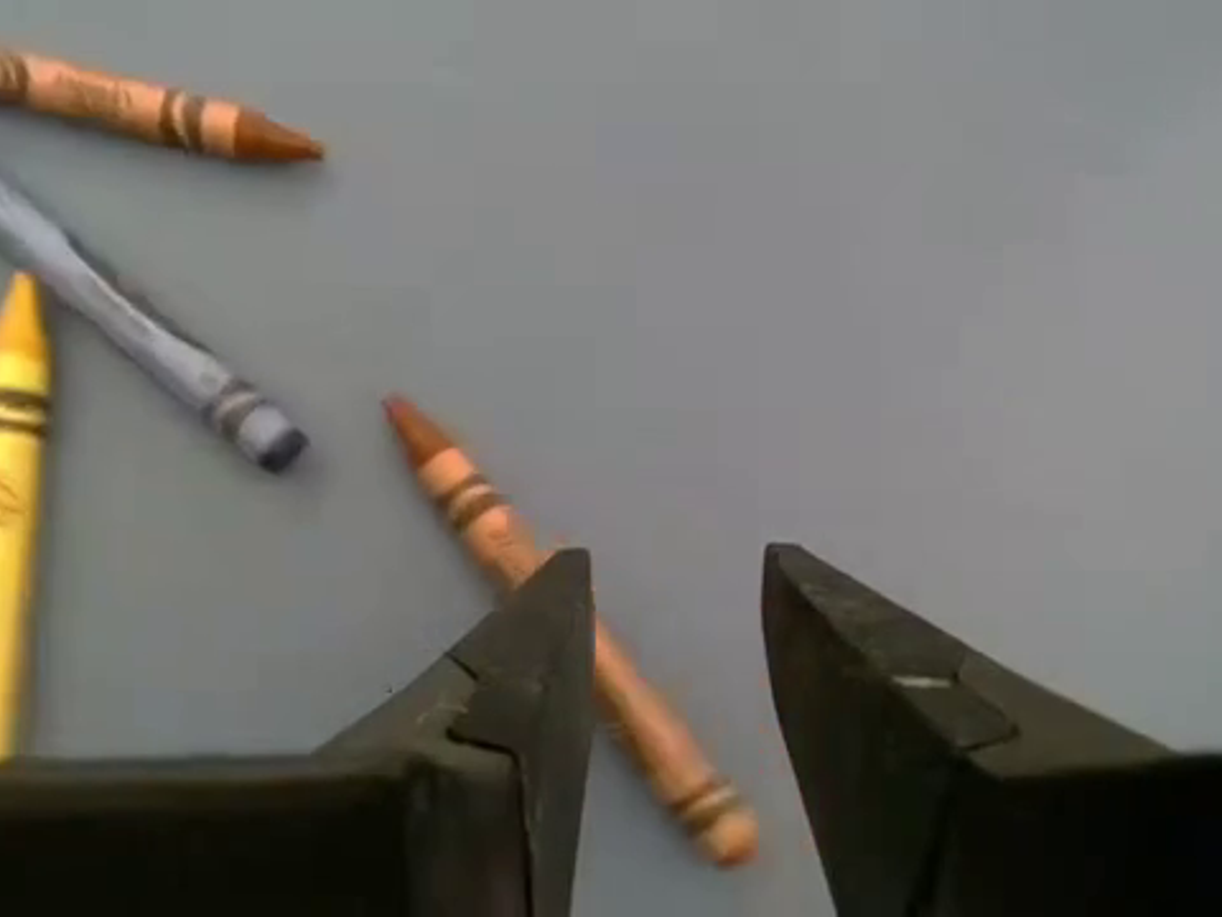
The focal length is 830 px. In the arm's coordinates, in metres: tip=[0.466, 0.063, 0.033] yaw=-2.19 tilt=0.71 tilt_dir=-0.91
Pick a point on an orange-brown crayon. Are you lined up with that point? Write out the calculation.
Orange-brown crayon: pixel (693, 790)
Going straight down, the gripper lands at: (614, 628)
Error right in the image ≈ 0.013 m
Error up in the image ≈ -0.025 m
Image right, in the arm's axes = (cos(yaw), sin(yaw)) = (cos(-2.19), sin(-2.19)) = (-0.580, -0.814)
Image up, in the arm's axes = (-sin(yaw), cos(yaw)) = (0.814, -0.580)
Move = error right · image right + error up · image up = 0.013 · (-0.580, -0.814) + (-0.025) · (0.814, -0.580) = (-0.028, 0.004) m
Target = tip + move = (0.466, 0.063) + (-0.028, 0.004) = (0.438, 0.067) m
Distance to move = √((-0.028)² + 0.004²) = 0.028 m
Lined up (within 0.02 m)? 0.028 ≥ 0.02, so no
